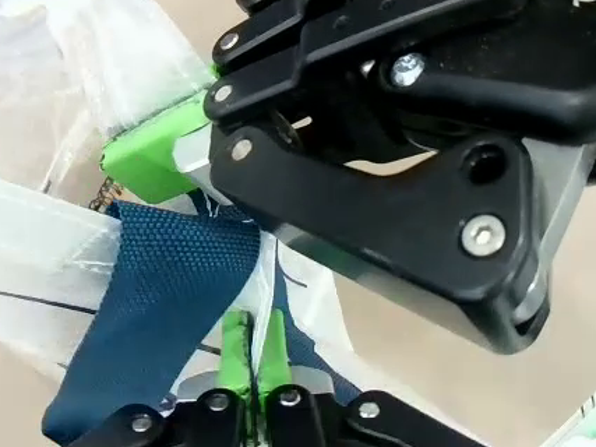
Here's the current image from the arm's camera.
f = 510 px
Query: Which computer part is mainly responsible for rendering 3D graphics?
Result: The GPU (graphics processing unit)
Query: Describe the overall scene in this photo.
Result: Black mechanical grippers with bright green tips reach in from the top right and the bottom of the view. Between them is a piece of dark blue woven material, along with white and translucent plastic-like material. The surface behind is a plain beige.
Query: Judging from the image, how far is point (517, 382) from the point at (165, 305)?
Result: approx. 48.3 centimetres
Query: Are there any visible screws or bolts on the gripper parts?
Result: Yes, several.
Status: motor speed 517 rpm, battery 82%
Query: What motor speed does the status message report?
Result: 517 rpm
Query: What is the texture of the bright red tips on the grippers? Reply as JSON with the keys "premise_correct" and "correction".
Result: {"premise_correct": false, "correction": "The gripper tips are bright green, not red."}
